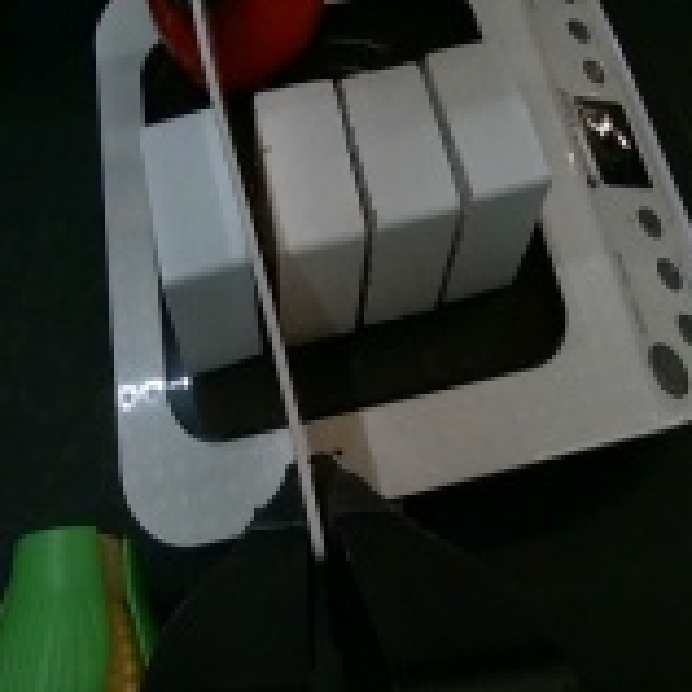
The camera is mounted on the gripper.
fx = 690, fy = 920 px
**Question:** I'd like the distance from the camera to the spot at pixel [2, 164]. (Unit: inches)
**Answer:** 9.3 inches, roughly.

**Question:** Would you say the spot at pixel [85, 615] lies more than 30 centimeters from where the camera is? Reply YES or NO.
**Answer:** NO

